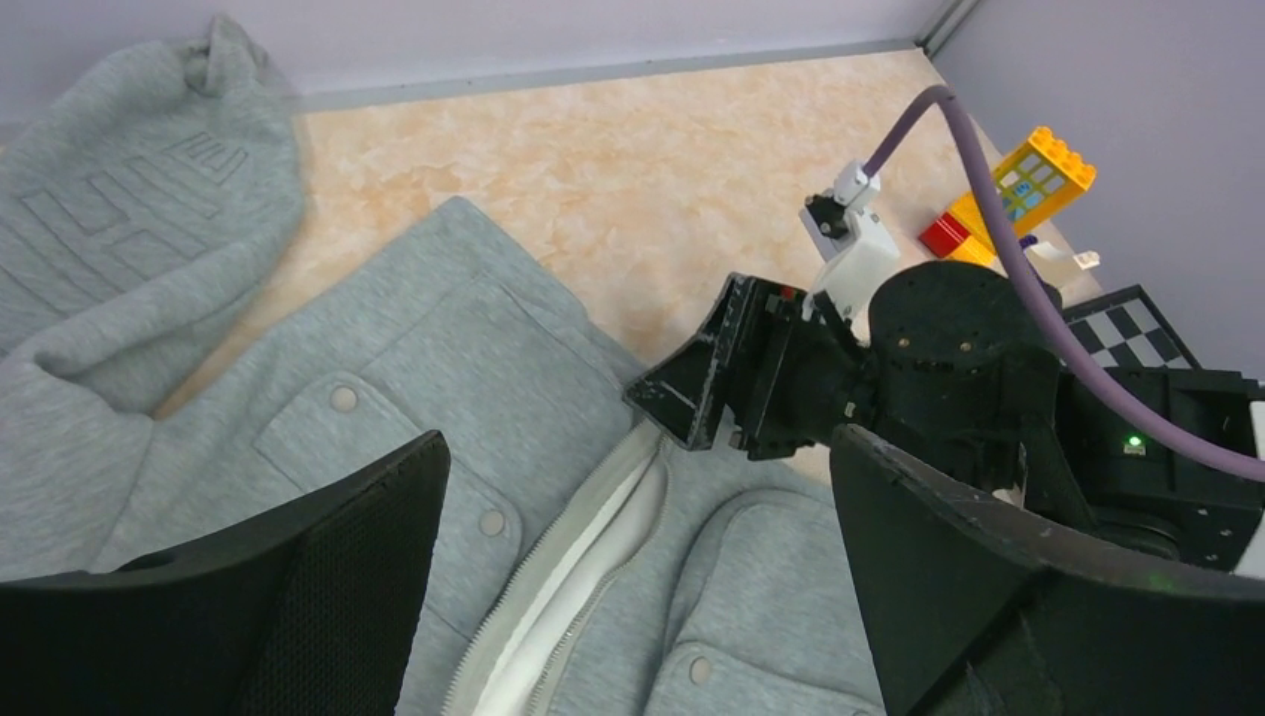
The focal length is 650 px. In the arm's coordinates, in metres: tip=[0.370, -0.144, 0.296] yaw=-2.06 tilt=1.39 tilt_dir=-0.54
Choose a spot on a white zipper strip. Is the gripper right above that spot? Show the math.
White zipper strip: pixel (560, 548)
Spot straight below the gripper: (511, 609)
Offset right in the image ≈ 0.025 m
Offset up in the image ≈ 0.036 m
Image right, in the arm's axes = (cos(yaw), sin(yaw)) = (cos(-2.06), sin(-2.06)) = (-0.470, -0.883)
Image up, in the arm's axes = (-sin(yaw), cos(yaw)) = (0.883, -0.470)
Move = offset right × image right + offset up × image up = 0.025 × (-0.470, -0.883) + 0.036 × (0.883, -0.470) = (0.020, -0.039) m
Target = tip + move = (0.370, -0.144) + (0.020, -0.039) = (0.390, -0.183) m
Length of the move = √(0.020² + (-0.039)²) = 0.044 m
Lined up (within 0.02 m)? 0.044 ≥ 0.02, so no
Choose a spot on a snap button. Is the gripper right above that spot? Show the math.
Snap button: pixel (345, 399)
Spot straight below the gripper: (511, 609)
Offset right in the image ≈ -0.112 m
Offset up in the image ≈ 0.112 m
Image right, in the arm's axes = (cos(yaw), sin(yaw)) = (cos(-2.06), sin(-2.06)) = (-0.470, -0.883)
Image up, in the arm's axes = (-sin(yaw), cos(yaw)) = (0.883, -0.470)
Move = offset right × image right + offset up × image up = -0.112 × (-0.470, -0.883) + 0.112 × (0.883, -0.470) = (0.152, 0.046) m
Target = tip + move = (0.370, -0.144) + (0.152, 0.046) = (0.522, -0.098) m
Length of the move = √(0.152² + 0.046²) = 0.159 m
Lined up (within 0.02 m)? 0.159 ≥ 0.02, so no
